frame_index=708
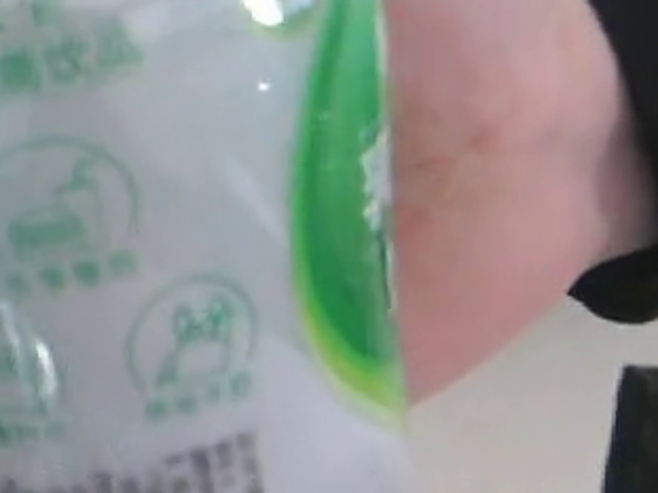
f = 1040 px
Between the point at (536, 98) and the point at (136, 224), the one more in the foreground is the point at (136, 224).
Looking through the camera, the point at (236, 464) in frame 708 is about ninety-three millimetres away.
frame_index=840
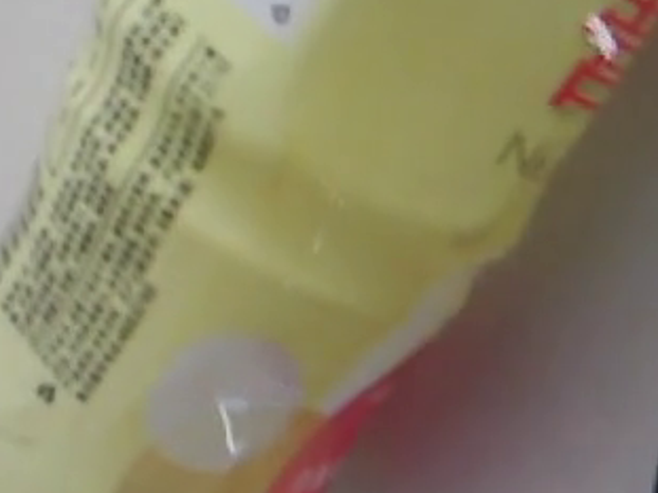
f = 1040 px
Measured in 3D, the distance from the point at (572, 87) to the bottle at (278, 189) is thirty-two millimetres.
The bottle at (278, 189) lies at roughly one hundred nine millimetres from the camera.
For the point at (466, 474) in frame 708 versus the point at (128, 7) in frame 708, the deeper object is the point at (466, 474) in frame 708.
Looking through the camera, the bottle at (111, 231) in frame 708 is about eighty-two millimetres away.
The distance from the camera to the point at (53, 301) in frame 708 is eighty-three millimetres.
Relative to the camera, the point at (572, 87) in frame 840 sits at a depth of one hundred nine millimetres.
